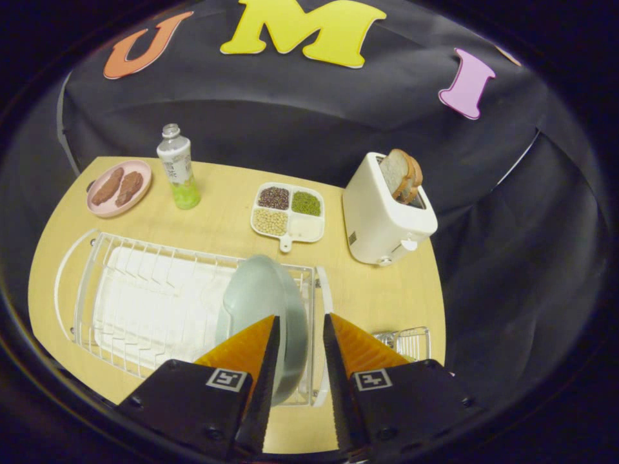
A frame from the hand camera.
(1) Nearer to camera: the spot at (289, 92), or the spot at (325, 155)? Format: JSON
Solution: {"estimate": "spot at (289, 92)"}
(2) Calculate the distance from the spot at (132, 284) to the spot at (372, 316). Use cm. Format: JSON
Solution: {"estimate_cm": 48.9}
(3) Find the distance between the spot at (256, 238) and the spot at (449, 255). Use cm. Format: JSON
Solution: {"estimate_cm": 83.2}
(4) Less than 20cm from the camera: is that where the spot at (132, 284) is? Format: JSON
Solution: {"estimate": false}
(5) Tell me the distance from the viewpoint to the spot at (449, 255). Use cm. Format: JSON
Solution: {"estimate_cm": 77.8}
